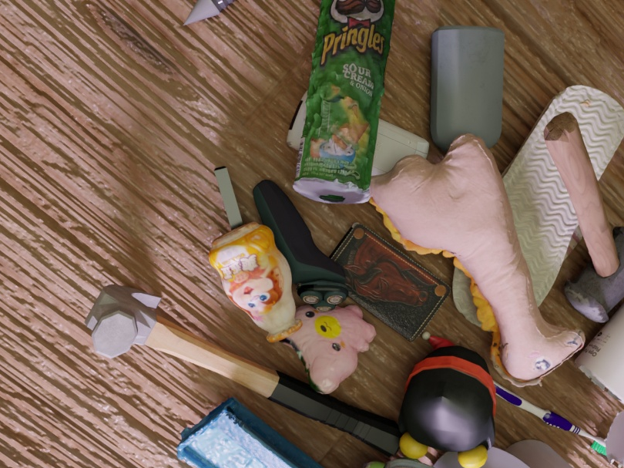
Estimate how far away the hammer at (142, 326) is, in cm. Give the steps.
Edge pixels: (85, 317), (393, 423)
Physical span parallel to the image plane ≈ 31.5 cm
Span in the image = sqrt((393 - 85)^2 + (423 - 317)^2) = 326 px
Focal length ≈ 710 px
Depth = focal length * physical span / span in the image = 710 * 31.5 / 326 = 68.6 cm
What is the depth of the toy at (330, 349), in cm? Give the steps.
Edge pixels: (285, 341), (372, 341)
Physical span parallel to the image plane ≈ 8.7 cm
Span in the image = 372 - 285 = 87 px
Depth = focal length * physical span / span in the image = 710 * 8.7 / 87 = 71.0 cm
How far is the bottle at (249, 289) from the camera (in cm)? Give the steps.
Edge pixels: (232, 229), (287, 337)
Physical span parallel to the image plane ≈ 11.1 cm
Span in the image = sqrt((287 - 232)^2 + (337 - 229)^2) = 121 px
Depth = focal length * physical span / span in the image = 710 * 11.1 / 121 = 65.1 cm
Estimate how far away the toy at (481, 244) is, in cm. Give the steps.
Edge pixels: (406, 156), (564, 361)
Physical span parallel to the image plane ≈ 25.6 cm
Span in the image = sqrt((564 - 406)^2 + (361 - 156)^2) = 259 px
Depth = focal length * physical span / span in the image = 710 * 25.6 / 259 = 70.2 cm
